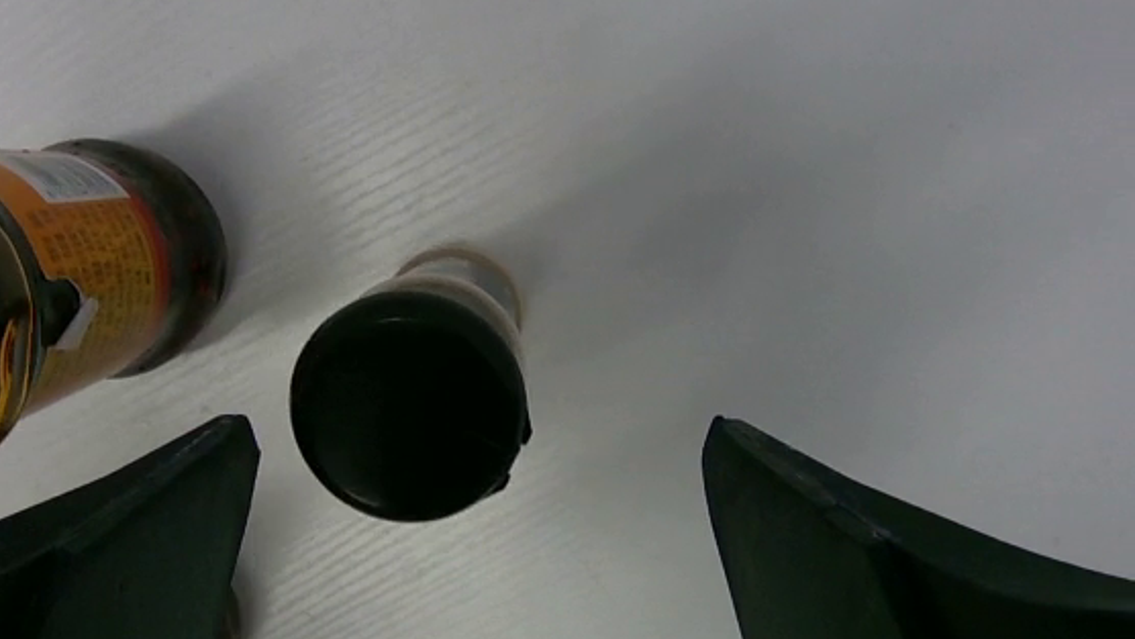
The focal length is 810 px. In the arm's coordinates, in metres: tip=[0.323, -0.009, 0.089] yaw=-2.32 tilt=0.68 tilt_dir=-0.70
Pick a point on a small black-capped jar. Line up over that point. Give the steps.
Small black-capped jar: pixel (411, 403)
Where the gripper would land: (474, 433)
Error right in the picture: about -0.010 m
Error up in the picture: about 0.010 m
Picture right, in the arm's axes = (cos(yaw), sin(yaw)) = (cos(-2.32), sin(-2.32)) = (-0.681, -0.732)
Picture up, in the arm's axes = (-sin(yaw), cos(yaw)) = (0.732, -0.681)
Move = error right * picture right + error up * picture up = -0.010 * (-0.681, -0.732) + 0.010 * (0.732, -0.681) = (0.014, 0.001) m
New position = tip + move = (0.323, -0.009) + (0.014, 0.001) = (0.337, -0.008) m
Length of the move = sqrt(0.014^2 + 0.001^2) = 0.014 m
Lined up already (within 0.02 m)? 0.014 < 0.02, so yes
